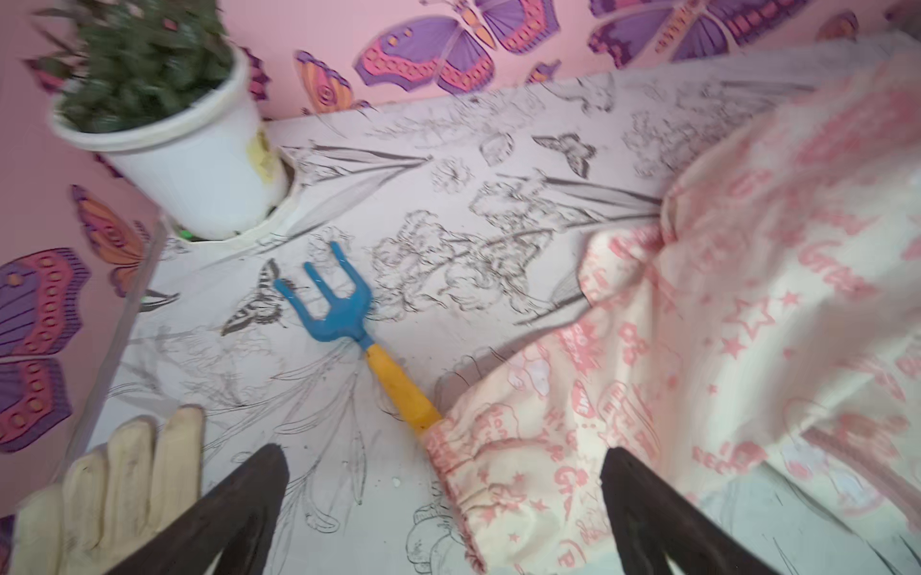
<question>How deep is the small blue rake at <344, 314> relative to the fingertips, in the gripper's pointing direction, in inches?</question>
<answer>8.2 in</answer>
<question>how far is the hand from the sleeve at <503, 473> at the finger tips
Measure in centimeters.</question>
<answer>14.4 cm</answer>
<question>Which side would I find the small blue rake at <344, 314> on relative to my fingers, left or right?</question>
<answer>left</answer>
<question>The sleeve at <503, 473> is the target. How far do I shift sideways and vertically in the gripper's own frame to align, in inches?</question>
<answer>1.5 in right; 4.6 in down</answer>
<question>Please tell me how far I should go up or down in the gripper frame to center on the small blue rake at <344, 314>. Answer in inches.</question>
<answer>3.2 in down</answer>
